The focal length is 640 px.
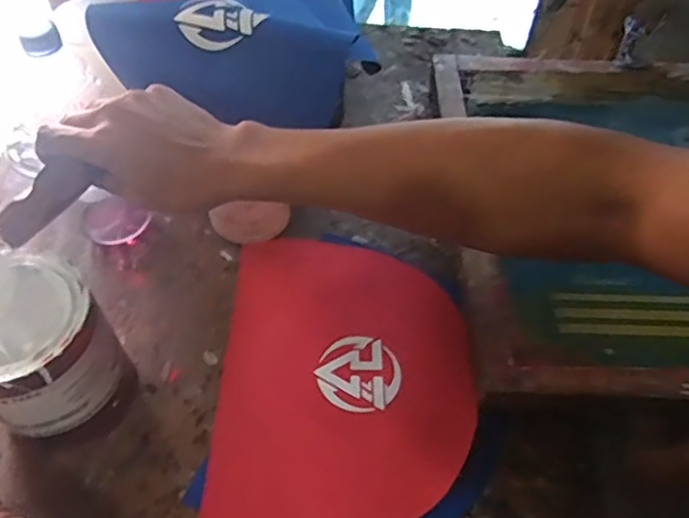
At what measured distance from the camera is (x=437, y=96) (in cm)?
76.2

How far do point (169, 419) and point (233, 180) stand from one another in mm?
251

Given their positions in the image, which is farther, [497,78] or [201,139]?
[497,78]

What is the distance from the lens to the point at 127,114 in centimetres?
40.5

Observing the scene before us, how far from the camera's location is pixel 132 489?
0.524 metres

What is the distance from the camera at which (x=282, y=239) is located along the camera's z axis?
0.648m

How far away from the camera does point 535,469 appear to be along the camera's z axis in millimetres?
528

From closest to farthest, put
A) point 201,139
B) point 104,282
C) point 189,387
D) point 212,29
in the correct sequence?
point 201,139
point 212,29
point 189,387
point 104,282

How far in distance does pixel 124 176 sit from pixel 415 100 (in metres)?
0.466

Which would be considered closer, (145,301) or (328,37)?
(328,37)

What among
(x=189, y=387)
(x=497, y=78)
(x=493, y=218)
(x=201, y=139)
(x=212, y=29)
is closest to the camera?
(x=493, y=218)

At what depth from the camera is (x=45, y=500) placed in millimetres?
522

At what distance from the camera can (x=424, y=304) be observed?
0.621 m

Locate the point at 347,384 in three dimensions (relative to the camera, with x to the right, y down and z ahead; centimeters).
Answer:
(0.3, 11.2, 56.5)

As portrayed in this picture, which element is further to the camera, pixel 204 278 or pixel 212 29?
pixel 204 278

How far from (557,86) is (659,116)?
13.4 cm

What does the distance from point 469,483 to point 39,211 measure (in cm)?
38.7

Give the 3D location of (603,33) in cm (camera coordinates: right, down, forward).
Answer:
(38.1, -33.2, 94.2)

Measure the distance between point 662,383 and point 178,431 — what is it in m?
0.412

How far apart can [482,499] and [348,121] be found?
1.463ft

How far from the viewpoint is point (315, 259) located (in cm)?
63.5

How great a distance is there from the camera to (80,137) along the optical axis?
401 millimetres

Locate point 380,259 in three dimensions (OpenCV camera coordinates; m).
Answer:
(0.037, 0.001, 0.642)
